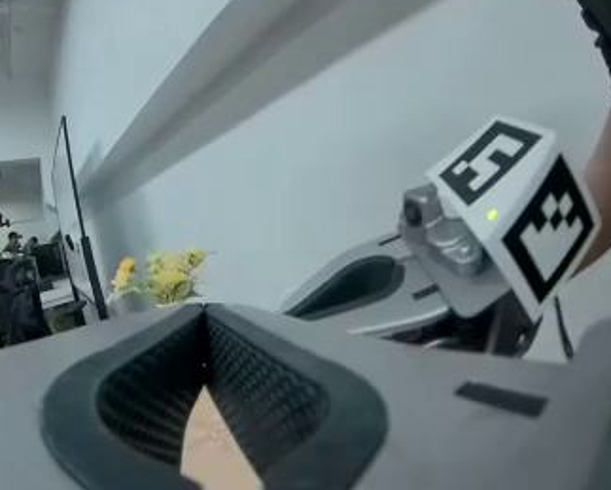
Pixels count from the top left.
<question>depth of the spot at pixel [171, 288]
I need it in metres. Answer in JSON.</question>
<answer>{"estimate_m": 0.59}</answer>
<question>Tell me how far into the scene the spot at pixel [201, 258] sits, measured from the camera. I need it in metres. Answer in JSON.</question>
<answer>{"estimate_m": 0.68}</answer>
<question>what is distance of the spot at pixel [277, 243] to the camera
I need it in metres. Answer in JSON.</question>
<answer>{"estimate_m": 0.76}</answer>
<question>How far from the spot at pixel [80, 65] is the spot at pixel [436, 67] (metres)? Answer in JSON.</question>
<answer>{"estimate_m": 1.67}</answer>
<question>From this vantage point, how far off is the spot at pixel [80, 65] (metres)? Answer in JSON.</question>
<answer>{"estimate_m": 1.00}</answer>
